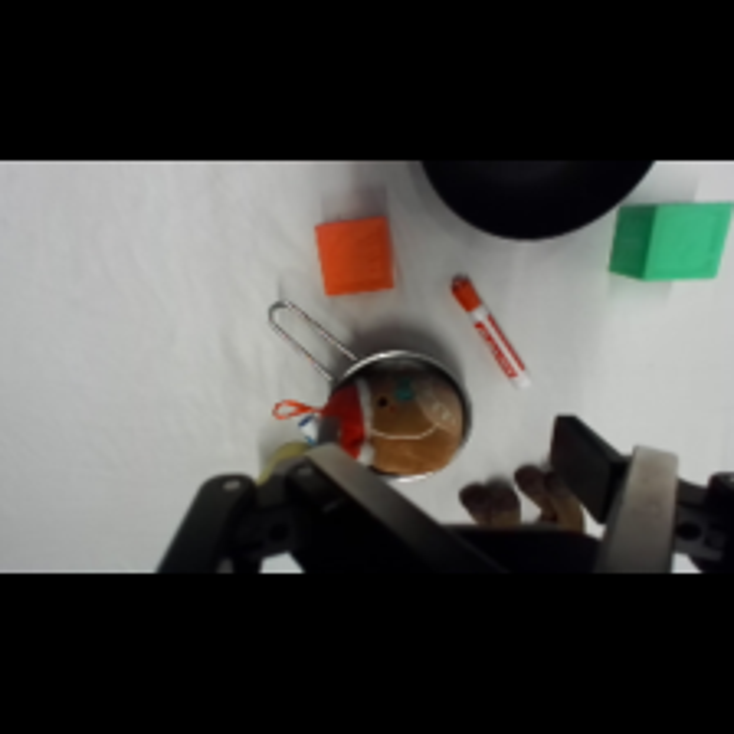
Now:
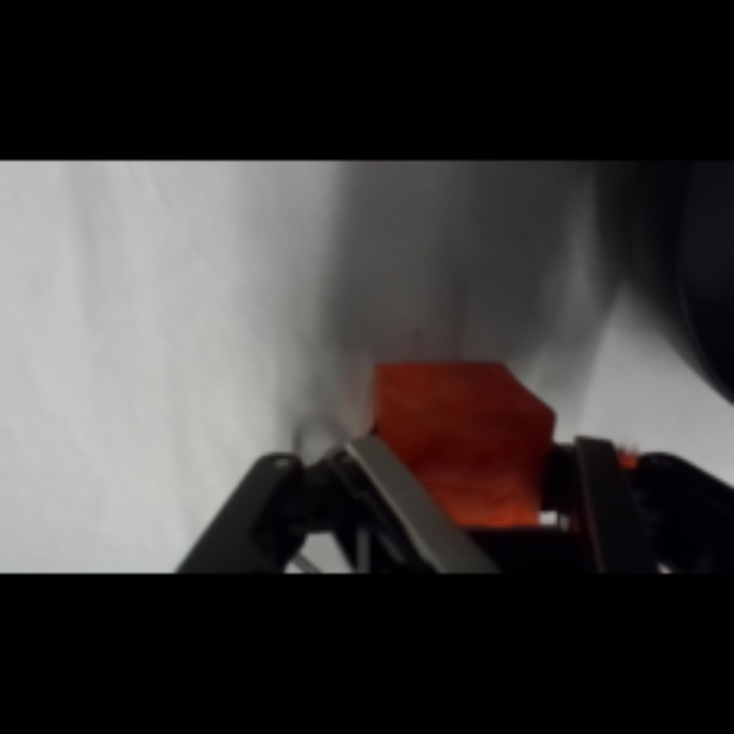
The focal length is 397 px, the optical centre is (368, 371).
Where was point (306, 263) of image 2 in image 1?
[274, 180]
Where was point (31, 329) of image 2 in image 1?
[134, 228]
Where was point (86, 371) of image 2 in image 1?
[163, 251]
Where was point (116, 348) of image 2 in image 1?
[179, 236]
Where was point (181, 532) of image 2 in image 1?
[219, 347]
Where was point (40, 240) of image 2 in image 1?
[138, 178]
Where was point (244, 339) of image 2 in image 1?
[245, 225]
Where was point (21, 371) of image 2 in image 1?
[129, 254]
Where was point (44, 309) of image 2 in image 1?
[140, 216]
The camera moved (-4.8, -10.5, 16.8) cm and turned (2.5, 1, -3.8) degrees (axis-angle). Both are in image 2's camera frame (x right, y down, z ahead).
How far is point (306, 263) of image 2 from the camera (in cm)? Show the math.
Same point in image 1: (274, 180)
Lens distortion: small
With the camera's turn undone = (274, 180) rotated by (-2.5, -1, 3.8) degrees = (281, 194)
Shift in y = 194 - 263 = -69 px
Pixels from centre = 194 - 371 = -177 px
Depth = (focal length * move down - pixels from centre * move ahead) / shift = (397 * (-10.5) - (-177) * 16.8) / (-69) = (-4168.5 - (-2973.6)) / (-69) = -1194.9 / (-69) = 17.3 cm
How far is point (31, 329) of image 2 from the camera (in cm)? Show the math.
Same point in image 1: (134, 228)
Lens distortion: small
With the camera's turn undone = (134, 228) rotated by (-2.5, -1, 3.8) degrees = (138, 231)
Shift in x = 138 - 31 = 107 px
Pixels from centre = 138 - 368 = -230 px
Depth = (focal length * move right - pixels from centre * move ahead) / shift = (397 * (-4.8) - (-230) * 16.8) / 107 = (-1905.6 - (-3864)) / 107 = 1958.4 / 107 = 18.3 cm
